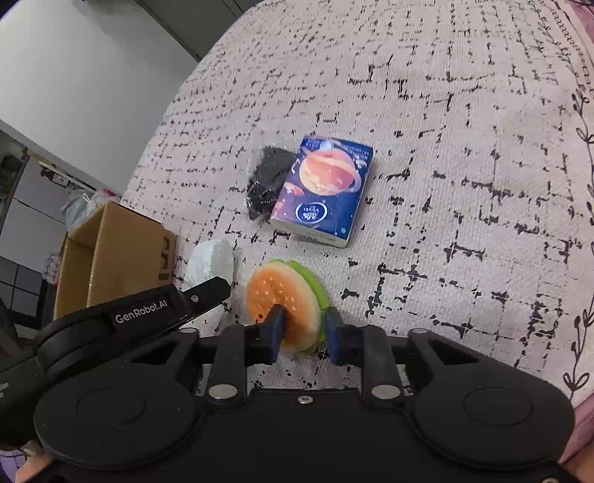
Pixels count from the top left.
Where along the depth axis is the plush hamburger seen at (283, 297), counting from the camera? (Unit: cm)
=> Roughly 14 cm
Where along the depth axis is the surface at (165, 258), counting from the camera? (Unit: cm)
=> Roughly 27 cm
Where along the depth axis is the surface at (428, 158), counting from the camera? (Unit: cm)
=> Roughly 16 cm
Where along the depth axis is the box seen at (111, 256), counting from the camera? (Unit: cm)
=> Roughly 20 cm
Where along the depth axis is the surface at (258, 10), counting from the camera? (Unit: cm)
=> Roughly 45 cm
Where along the depth axis is the surface at (278, 89), counting from the camera? (Unit: cm)
=> Roughly 28 cm
